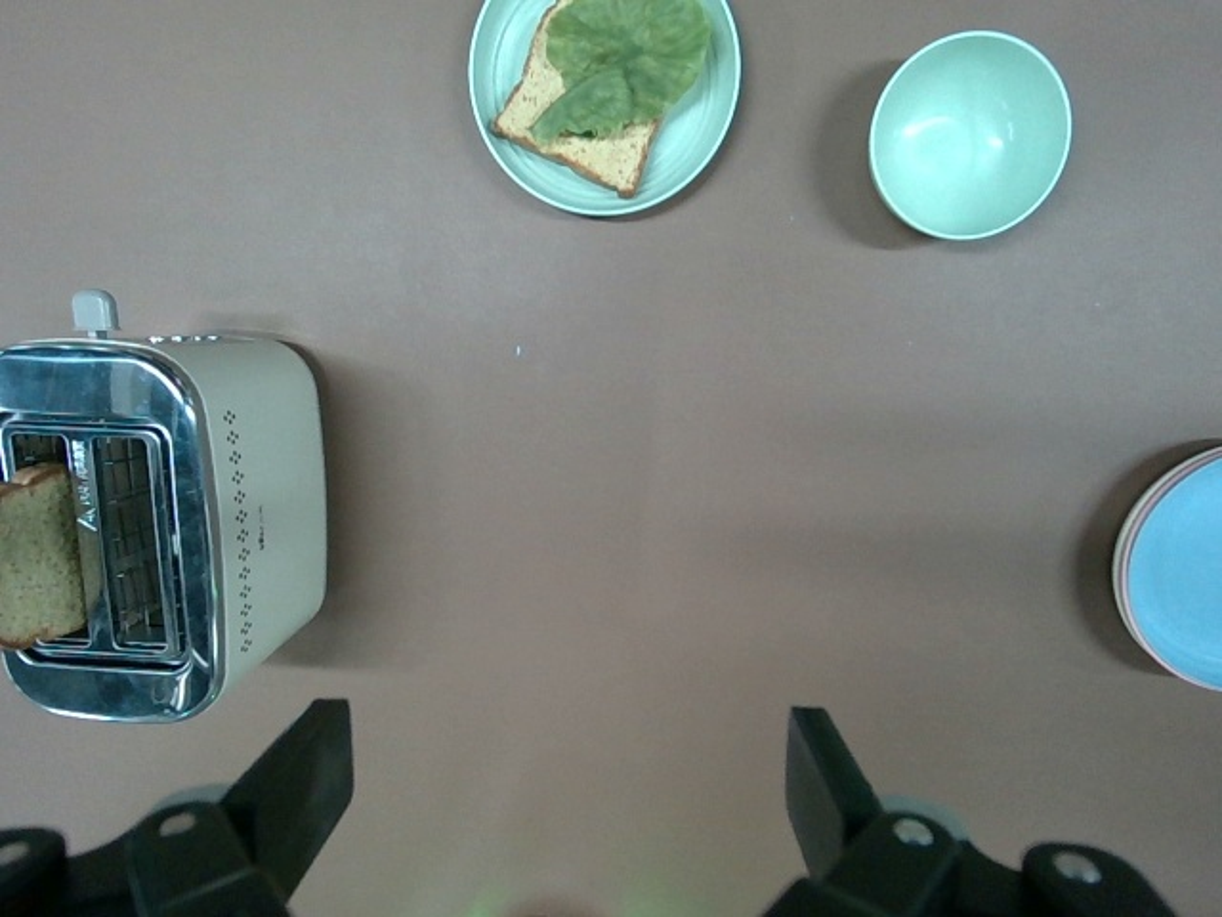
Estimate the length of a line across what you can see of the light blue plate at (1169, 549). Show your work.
Real size ~ 15.6 cm
Edges: (1167, 474), (1167, 667)
Size in the image = 667 - 474 = 193 px
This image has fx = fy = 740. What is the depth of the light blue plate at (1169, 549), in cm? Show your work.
Depth = focal length * real size / size in the image = 740 * 15.6 / 193 = 59.8 cm
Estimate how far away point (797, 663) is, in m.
0.633
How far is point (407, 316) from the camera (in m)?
0.602
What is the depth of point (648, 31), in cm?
52.8
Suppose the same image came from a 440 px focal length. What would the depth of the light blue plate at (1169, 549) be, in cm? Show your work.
Depth = focal length * real size / size in the image = 440 * 15.6 / 193 = 35.6 cm
